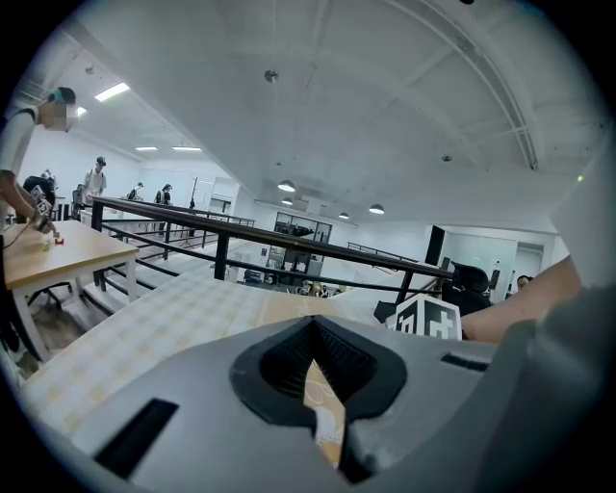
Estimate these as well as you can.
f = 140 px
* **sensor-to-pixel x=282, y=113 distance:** 8.9 ft.
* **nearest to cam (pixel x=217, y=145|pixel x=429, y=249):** Pixel x=217, y=145.
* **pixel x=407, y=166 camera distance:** 11.7 ft.
